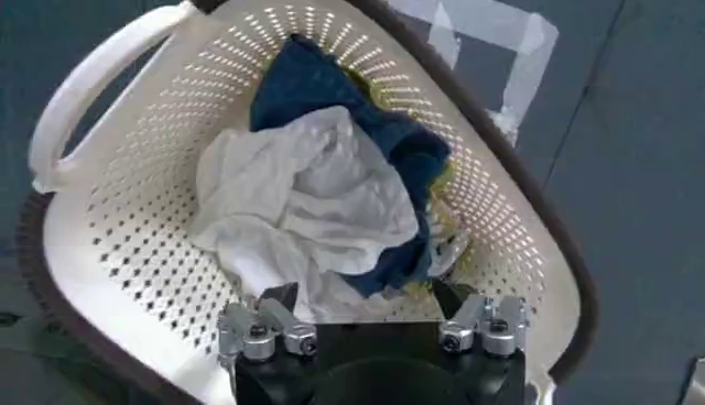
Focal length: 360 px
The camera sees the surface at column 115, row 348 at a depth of 275 mm.
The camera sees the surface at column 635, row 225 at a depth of 541 mm.
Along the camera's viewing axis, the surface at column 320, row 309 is 456 mm out.
